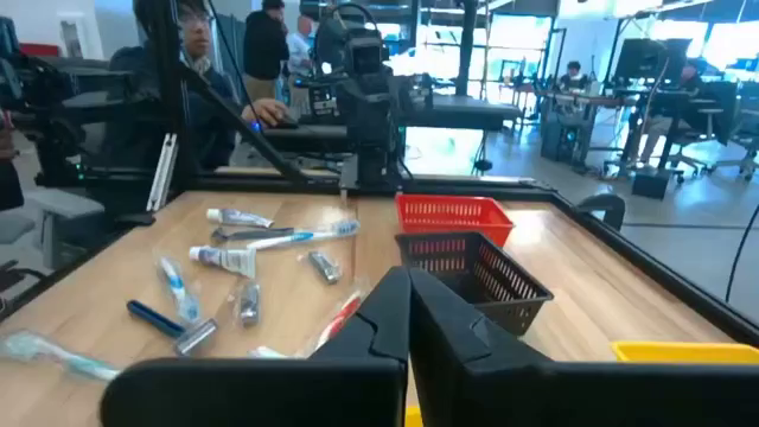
Input: how far forward along the tool axis is the black slotted bin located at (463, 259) relative to the finger tips
(A) 9.3 cm (B) 33.7 cm (C) 17.7 cm
Output: B
Input: Should you shift left or right to be lined up with the black slotted bin?
(A) right (B) left
Output: A
